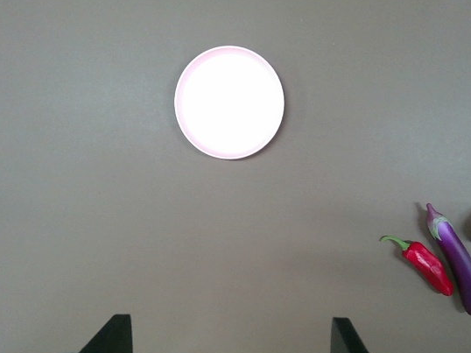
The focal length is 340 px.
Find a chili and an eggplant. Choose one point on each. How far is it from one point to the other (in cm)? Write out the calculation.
Chili: pixel (424, 261), depth ≈ 63.8 cm
Eggplant: pixel (469, 279), depth ≈ 64.1 cm
Offset in the image plane ≈ 9.6 cm
Depth offset = 64.1 - 63.8 = 0.3 cm
Straight-line distance = √(offset in the image plane² + depth offset²) = √(9.6² + 0.3²) = 9.6 cm
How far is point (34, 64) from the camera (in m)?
0.633
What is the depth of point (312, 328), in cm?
70.3
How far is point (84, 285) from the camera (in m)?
0.699
